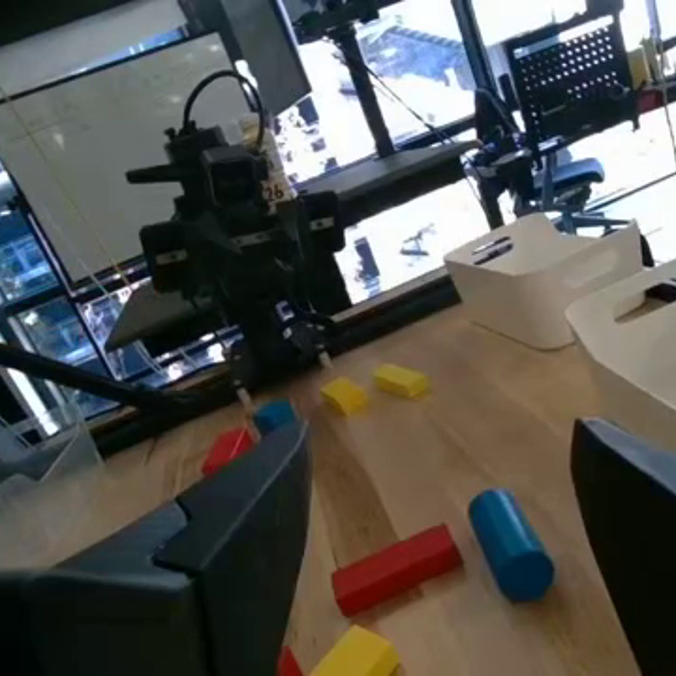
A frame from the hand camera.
Operator: Does a 0.06 metres opening suffice to grasp the blue cylinder at <519, 562> across its width? True or false?
Robot: True.
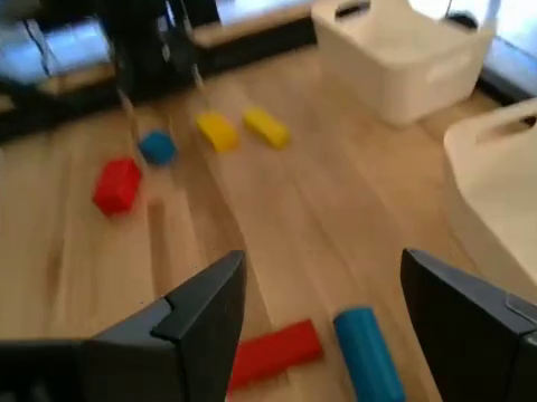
Operator: Does a 0.025 metres opening suffice to grasp the blue cube at <158, 150> across its width? True or false?
Robot: False.
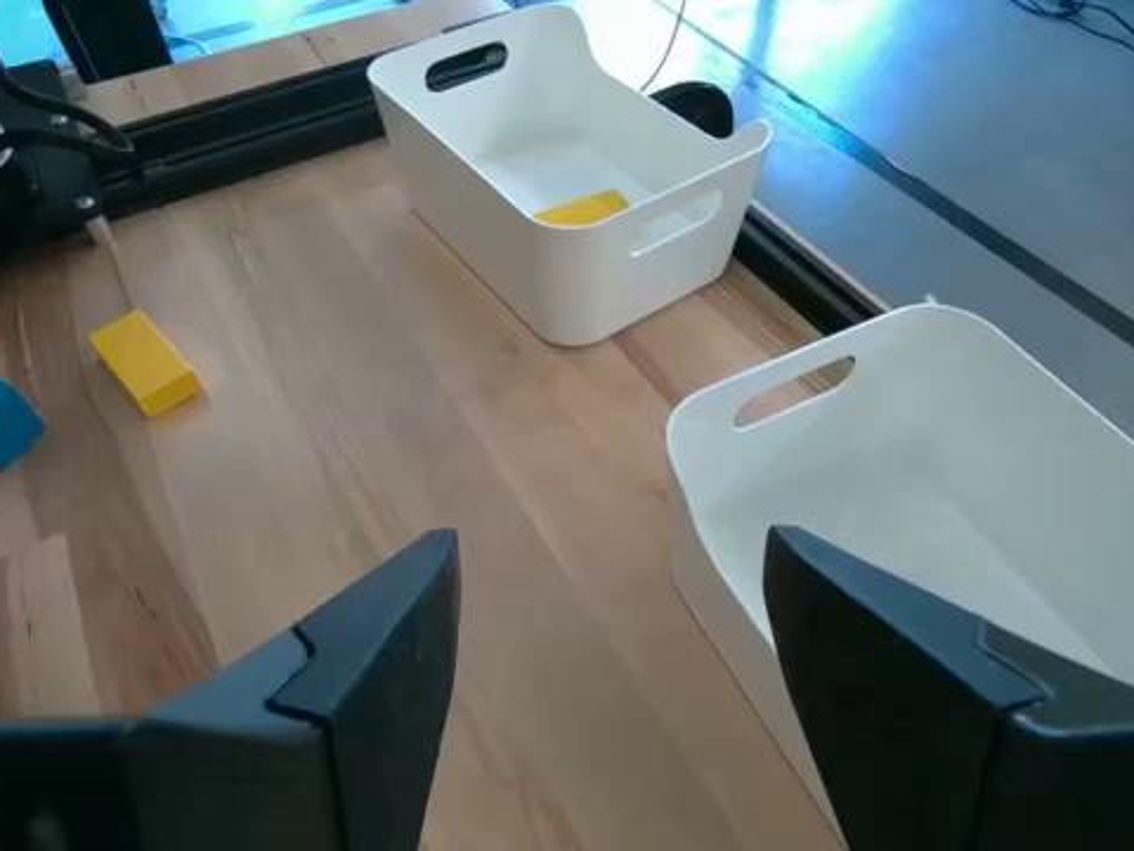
Operator: Does a 0.01 metres opening suffice to grasp the yellow block at <138, 353> across its width? True or false?
Robot: False.
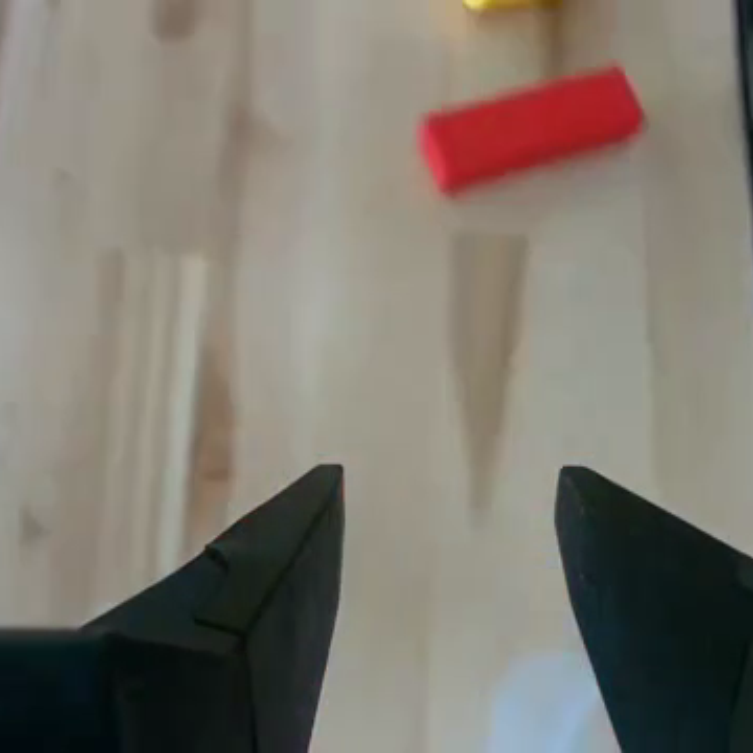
Operator: Does a 0.06 metres opening suffice to grasp the red bar at <486, 139> across its width? True or false?
Robot: True.
